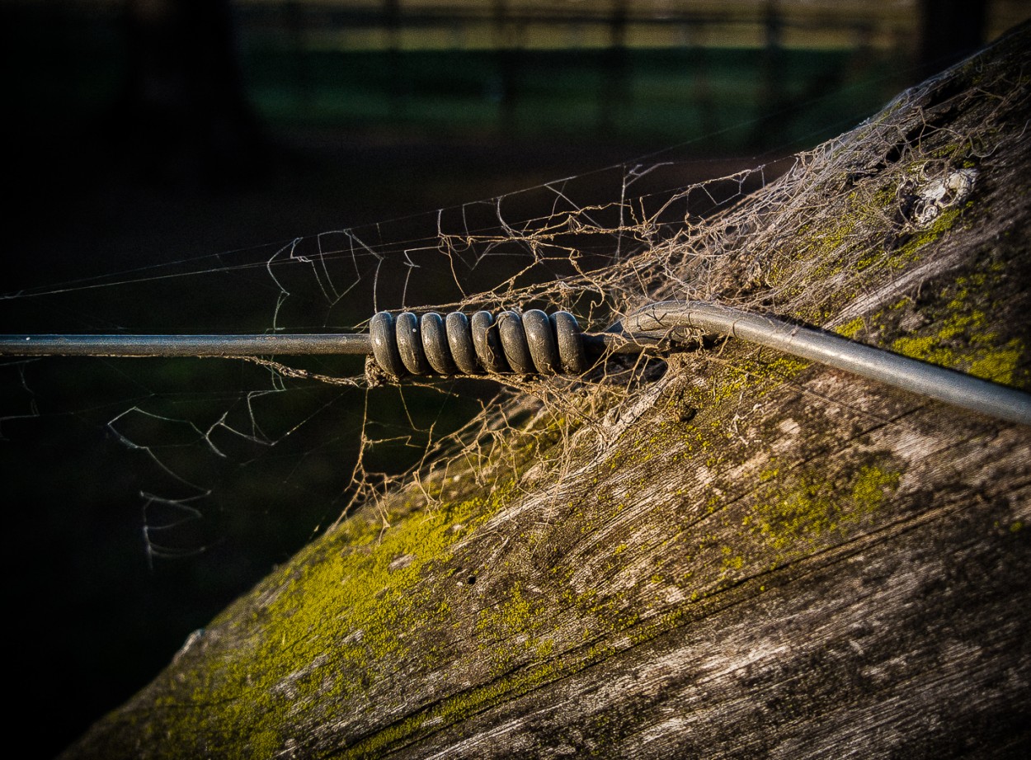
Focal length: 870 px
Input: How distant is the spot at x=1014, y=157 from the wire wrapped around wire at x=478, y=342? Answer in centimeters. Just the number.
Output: 7.3
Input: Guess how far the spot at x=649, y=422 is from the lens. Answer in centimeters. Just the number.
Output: 12.2
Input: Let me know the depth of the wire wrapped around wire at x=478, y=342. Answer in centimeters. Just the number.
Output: 12.8
